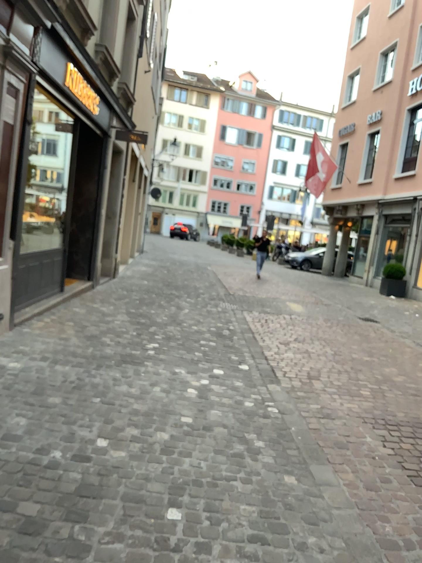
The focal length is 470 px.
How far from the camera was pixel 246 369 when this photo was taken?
4.88 m

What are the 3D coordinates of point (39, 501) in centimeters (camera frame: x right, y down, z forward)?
(-78, 103, 215)

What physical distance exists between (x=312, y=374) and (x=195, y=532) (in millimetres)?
3046

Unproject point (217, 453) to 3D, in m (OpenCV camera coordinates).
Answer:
(0.05, 1.09, 2.90)

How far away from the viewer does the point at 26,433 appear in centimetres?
274

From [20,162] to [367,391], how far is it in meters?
4.05

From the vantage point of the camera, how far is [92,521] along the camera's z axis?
2062mm

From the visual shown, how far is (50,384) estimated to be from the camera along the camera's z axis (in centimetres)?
354

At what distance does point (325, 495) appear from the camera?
2605 mm

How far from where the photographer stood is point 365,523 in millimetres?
2393

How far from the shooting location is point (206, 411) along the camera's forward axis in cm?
356

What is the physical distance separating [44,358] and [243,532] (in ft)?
8.42

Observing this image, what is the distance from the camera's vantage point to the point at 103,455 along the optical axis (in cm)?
265

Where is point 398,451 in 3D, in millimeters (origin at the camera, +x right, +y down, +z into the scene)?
(1301, 1216, 3277)

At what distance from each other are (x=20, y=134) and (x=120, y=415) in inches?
115

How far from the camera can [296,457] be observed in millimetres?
3014
